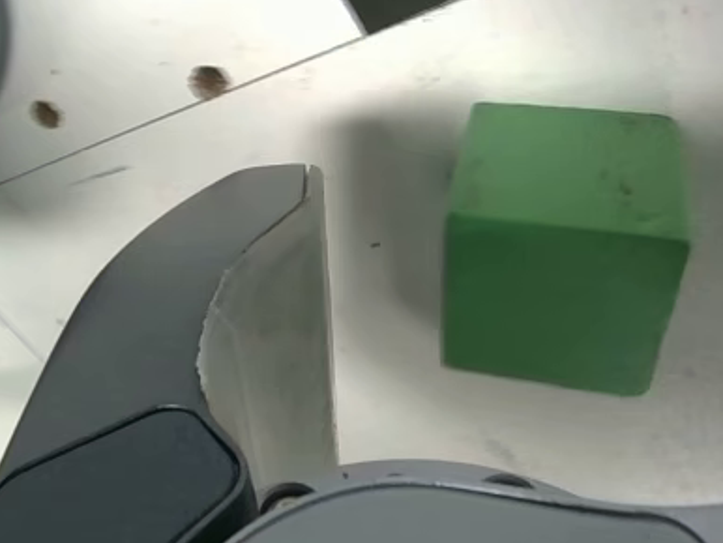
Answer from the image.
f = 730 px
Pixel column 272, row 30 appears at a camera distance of 0.154 m.
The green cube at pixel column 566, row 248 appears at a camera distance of 0.124 m.
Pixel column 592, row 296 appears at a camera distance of 0.129 m.
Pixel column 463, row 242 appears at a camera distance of 0.128 m.
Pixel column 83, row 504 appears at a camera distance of 0.066 m.
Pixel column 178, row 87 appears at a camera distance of 0.170 m.
